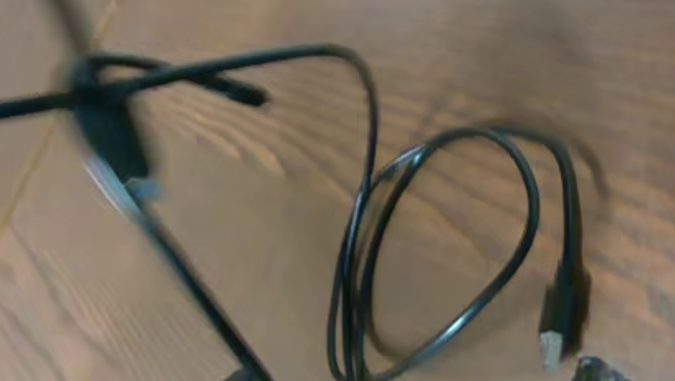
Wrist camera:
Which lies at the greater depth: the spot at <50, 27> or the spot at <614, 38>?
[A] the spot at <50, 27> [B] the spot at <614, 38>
A
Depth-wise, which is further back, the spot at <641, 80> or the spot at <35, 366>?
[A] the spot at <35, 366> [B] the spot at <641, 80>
A
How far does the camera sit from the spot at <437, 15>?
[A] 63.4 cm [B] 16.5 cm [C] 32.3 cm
C
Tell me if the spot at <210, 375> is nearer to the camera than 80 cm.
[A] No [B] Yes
B
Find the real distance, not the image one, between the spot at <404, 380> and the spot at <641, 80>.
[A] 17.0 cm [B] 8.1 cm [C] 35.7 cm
A
